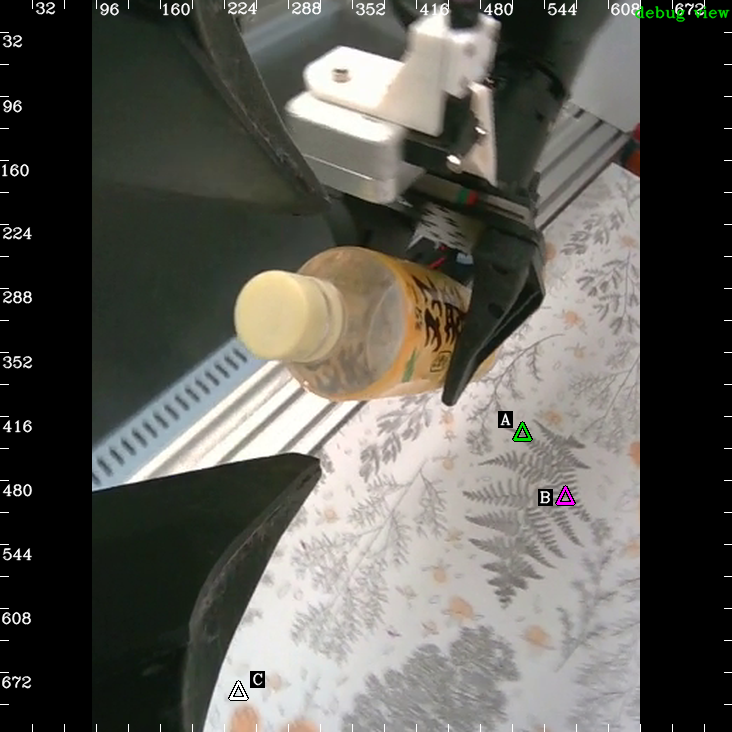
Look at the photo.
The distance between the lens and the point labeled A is 49 cm.
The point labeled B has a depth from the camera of 46 cm.
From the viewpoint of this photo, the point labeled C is 39 cm away.
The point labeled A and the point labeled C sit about 29 cm from each other.
